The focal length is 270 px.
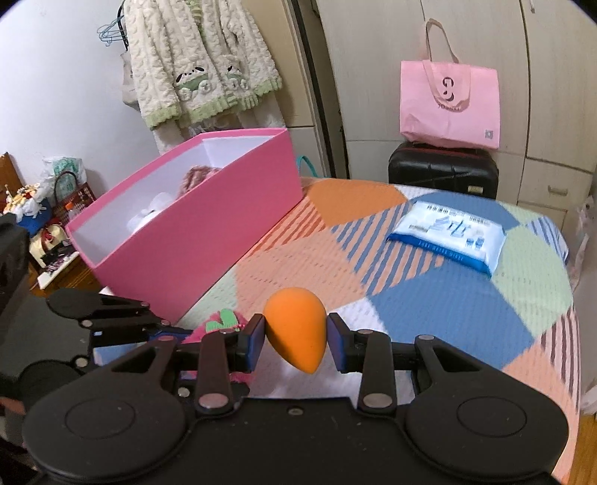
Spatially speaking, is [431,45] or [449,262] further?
[431,45]

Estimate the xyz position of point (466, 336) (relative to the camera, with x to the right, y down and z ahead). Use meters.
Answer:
(0.141, 0.064, 0.189)

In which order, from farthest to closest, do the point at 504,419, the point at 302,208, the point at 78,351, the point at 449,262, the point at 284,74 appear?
1. the point at 284,74
2. the point at 302,208
3. the point at 449,262
4. the point at 78,351
5. the point at 504,419

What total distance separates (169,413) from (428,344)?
0.083 meters

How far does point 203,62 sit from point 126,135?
28.00 inches

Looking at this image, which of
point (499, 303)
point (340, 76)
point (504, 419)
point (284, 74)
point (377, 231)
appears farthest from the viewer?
point (284, 74)

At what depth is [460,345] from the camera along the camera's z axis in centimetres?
18.5

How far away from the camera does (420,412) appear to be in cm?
4.8

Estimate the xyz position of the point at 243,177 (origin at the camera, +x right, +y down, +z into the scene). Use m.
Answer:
(-0.057, -0.091, 0.300)

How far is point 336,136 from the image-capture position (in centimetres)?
124.3

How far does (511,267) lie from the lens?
0.733 ft

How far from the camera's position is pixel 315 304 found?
146mm

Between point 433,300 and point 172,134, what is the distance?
3.070 feet

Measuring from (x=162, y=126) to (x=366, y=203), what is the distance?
77.8 centimetres

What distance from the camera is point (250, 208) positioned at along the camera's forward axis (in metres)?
0.324

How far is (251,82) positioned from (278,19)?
317mm

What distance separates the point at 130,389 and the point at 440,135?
87.2cm

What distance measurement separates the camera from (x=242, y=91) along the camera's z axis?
2.957 ft

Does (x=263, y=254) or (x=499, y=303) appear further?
(x=263, y=254)

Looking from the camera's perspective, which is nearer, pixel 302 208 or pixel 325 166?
pixel 302 208

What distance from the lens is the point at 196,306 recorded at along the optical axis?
286 mm

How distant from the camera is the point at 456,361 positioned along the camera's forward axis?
74mm

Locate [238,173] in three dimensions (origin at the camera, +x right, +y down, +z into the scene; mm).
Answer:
(-61, -93, 292)
